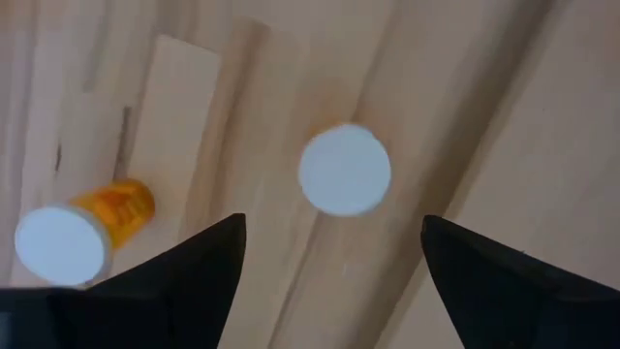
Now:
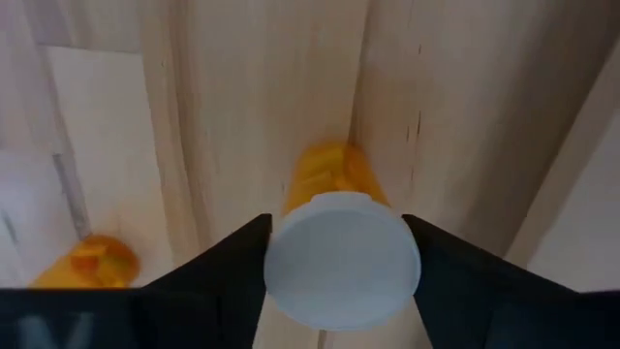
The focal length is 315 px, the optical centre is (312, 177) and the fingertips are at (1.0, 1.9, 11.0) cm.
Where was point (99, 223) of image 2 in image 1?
[135, 171]
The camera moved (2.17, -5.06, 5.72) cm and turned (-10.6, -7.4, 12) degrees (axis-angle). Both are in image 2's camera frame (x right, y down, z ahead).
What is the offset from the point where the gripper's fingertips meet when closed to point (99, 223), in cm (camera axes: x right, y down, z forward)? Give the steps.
In image 1: (135, 171)
Lens distortion: small
Corrected for the turn = (135, 171) rotated by (10.6, 7.4, -12) degrees = (180, 146)
Disparity in x = 180 - 99 = 81 px
Pixels from centre = 180 - 312 = -132 px
Depth = (focal length * move right - pixels from centre * move ahead) / disparity = (315 * 2.17 - (-132) * 5.72) / 81 = (683.55 - (-755.04)) / 81 = 1438.59 / 81 = 17.8 cm
Right of the camera ≈ -12.2 cm
Down from the camera ≈ 2.6 cm
From the fingertips = (right, down, depth) - fingertips = (-12.2, 2.6, 17.8) - (1.0, 1.9, 11.0) = (-13.2, 0.7, 6.8) cm
Is that point where the fingertips would close? no
